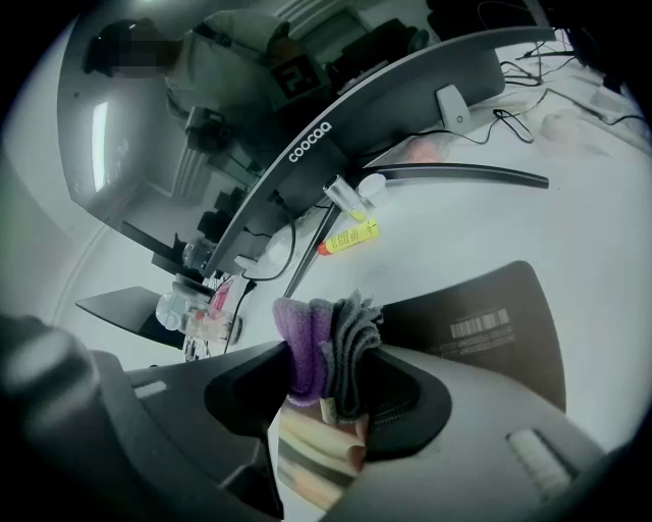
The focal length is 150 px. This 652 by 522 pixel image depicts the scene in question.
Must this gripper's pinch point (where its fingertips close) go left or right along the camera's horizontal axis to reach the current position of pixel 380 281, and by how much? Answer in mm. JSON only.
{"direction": "right", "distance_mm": 56}

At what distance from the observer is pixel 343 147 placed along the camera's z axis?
16.8 centimetres

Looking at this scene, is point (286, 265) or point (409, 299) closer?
point (409, 299)

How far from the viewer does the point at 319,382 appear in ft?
0.280

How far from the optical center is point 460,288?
8.4cm

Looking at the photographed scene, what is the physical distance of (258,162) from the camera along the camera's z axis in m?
0.121

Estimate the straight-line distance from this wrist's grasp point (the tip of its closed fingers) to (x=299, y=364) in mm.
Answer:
24

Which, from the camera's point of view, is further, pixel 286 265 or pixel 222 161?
pixel 286 265

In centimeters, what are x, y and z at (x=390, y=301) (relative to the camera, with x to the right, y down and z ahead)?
(5.3, 3.0, 11.9)

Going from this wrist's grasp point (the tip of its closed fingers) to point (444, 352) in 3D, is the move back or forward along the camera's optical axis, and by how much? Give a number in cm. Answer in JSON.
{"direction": "back", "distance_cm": 3.2}

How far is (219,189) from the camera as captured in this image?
0.136 metres

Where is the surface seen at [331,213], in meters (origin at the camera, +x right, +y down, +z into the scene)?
(0.007, -0.068, 0.200)

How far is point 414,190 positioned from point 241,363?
0.208 meters

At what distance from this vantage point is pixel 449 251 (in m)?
0.101

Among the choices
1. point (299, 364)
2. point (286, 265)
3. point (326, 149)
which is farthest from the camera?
point (286, 265)

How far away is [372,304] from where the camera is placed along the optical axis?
0.422 ft

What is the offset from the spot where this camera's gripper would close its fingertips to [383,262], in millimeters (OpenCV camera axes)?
(61, -55, 34)

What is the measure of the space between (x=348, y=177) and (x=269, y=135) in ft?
0.386

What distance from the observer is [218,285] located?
2.132 feet

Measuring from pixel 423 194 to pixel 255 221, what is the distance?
0.725ft

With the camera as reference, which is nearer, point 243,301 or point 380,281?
point 380,281

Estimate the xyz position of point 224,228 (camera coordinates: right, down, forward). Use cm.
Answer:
(-13.7, -4.8, 18.5)

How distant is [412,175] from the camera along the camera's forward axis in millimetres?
140

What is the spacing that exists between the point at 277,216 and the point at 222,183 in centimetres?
11.3

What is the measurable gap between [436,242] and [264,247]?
1.197ft

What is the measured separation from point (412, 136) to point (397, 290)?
0.214 meters

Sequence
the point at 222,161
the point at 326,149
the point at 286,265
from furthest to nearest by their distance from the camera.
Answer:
the point at 286,265
the point at 326,149
the point at 222,161
